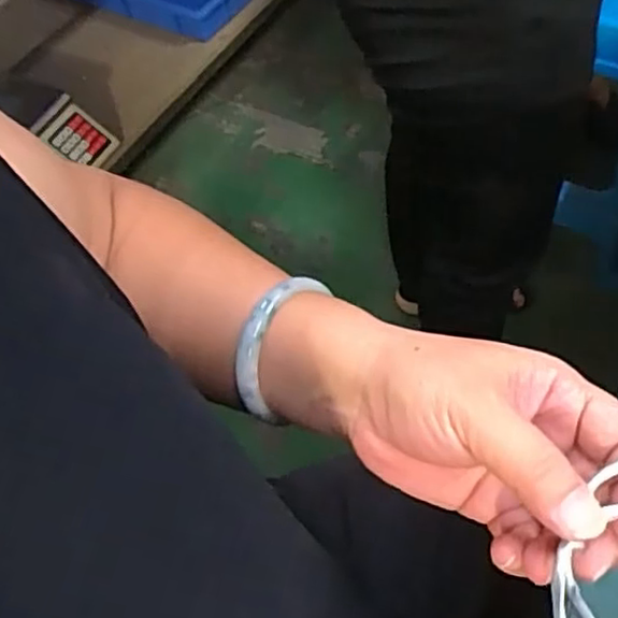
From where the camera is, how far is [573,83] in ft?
1.759

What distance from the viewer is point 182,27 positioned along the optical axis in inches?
51.88

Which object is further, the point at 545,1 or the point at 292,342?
the point at 545,1

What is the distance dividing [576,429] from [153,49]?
1.293 metres

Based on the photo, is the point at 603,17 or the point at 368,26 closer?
the point at 368,26

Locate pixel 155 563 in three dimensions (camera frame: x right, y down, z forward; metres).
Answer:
(-0.042, 0.070, 0.205)

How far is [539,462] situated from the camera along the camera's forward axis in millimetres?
232

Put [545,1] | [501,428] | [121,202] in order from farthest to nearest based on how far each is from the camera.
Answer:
1. [545,1]
2. [121,202]
3. [501,428]

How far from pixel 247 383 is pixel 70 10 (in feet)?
4.313

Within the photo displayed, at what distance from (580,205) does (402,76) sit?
593mm

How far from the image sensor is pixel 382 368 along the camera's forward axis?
27.0cm

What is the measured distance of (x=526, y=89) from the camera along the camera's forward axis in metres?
0.552

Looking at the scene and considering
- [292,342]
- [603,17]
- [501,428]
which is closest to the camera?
[501,428]

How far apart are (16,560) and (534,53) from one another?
49.9 cm

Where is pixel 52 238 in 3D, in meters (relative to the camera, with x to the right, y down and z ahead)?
(-0.087, -0.025, 0.246)

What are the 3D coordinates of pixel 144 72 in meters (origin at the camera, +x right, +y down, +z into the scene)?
(-0.323, -0.466, 1.387)

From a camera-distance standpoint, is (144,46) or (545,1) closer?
(545,1)

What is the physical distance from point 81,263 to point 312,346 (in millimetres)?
97

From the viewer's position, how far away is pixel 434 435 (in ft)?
0.821

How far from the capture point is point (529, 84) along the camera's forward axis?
1.797 feet

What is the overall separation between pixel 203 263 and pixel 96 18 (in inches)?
48.14

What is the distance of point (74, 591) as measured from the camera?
188 mm

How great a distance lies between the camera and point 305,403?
30.3 cm
